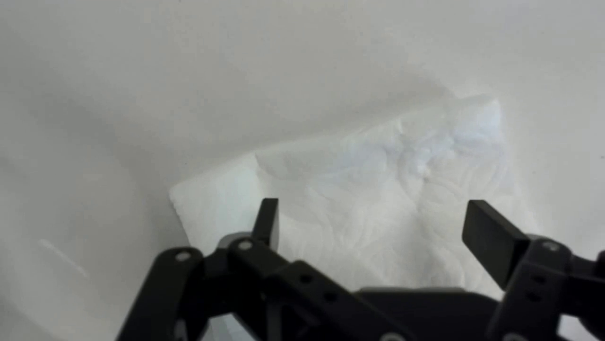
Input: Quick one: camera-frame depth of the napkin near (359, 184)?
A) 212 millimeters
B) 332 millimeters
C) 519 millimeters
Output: A
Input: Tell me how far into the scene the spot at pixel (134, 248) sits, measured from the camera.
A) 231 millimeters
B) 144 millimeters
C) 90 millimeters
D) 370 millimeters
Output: A
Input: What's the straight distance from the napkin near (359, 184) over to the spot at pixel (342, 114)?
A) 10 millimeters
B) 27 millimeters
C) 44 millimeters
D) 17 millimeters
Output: C
